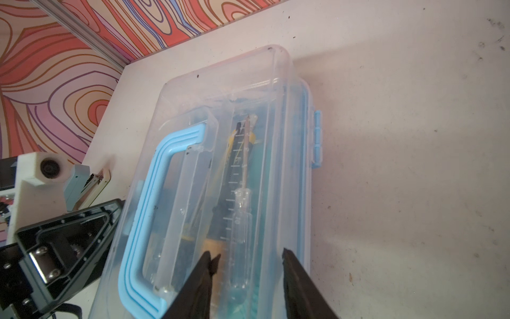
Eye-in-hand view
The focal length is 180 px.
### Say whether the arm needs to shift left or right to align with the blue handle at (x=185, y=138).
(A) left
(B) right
(A) left

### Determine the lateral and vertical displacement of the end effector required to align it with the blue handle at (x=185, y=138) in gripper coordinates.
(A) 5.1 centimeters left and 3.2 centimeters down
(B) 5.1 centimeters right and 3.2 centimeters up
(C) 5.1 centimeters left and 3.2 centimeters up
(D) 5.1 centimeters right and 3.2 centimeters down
(C) 5.1 centimeters left and 3.2 centimeters up

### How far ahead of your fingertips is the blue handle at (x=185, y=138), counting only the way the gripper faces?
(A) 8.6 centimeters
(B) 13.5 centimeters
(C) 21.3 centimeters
(A) 8.6 centimeters

